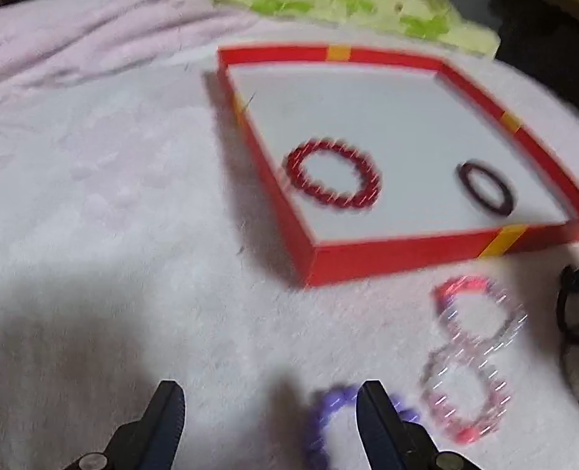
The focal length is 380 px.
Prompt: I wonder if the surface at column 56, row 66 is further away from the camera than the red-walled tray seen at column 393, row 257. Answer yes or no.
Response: Yes.

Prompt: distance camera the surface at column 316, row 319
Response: 17.6 centimetres.

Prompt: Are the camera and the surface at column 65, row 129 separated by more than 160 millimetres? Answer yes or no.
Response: Yes.

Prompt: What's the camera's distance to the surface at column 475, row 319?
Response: 18.6 centimetres.

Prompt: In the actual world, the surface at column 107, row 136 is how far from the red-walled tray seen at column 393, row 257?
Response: 22.2 centimetres.

